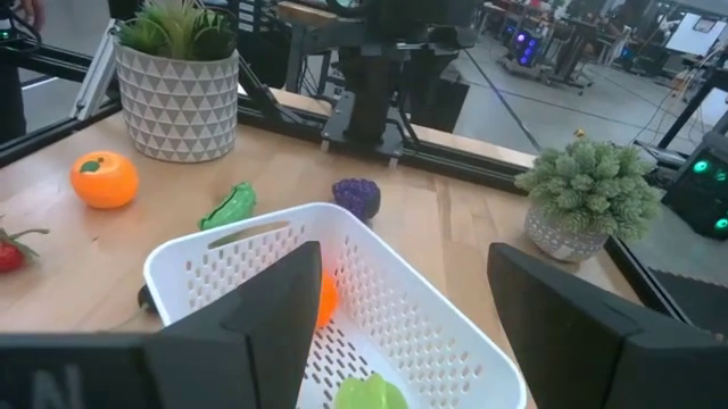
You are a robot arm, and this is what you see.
How far to go forward till I'm level with the plant near [589, 191]?
Options: 284 millimeters | 617 millimeters
Answer: 284 millimeters
Relative to the hand, does the plant near [589, 191] fall on the left or right?
Options: right | left
Answer: right
